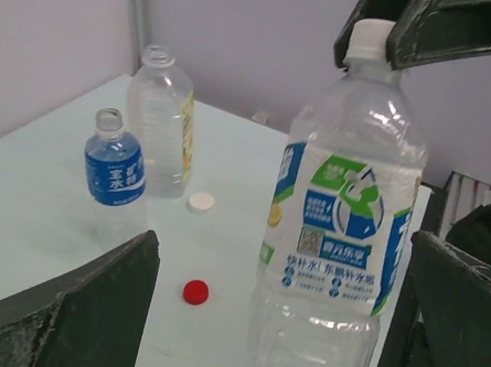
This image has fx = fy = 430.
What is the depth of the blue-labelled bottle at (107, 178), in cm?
48.4
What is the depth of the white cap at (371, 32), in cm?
18.9
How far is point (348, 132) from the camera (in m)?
0.180
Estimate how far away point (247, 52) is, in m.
0.886
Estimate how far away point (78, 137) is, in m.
0.755
